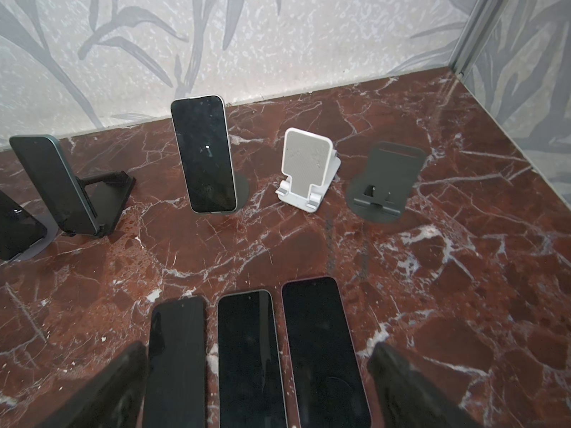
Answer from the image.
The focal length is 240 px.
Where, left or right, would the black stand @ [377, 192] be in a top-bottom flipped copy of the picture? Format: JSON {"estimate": "right"}
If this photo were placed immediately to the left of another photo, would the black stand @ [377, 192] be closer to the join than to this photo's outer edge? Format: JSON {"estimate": "yes"}
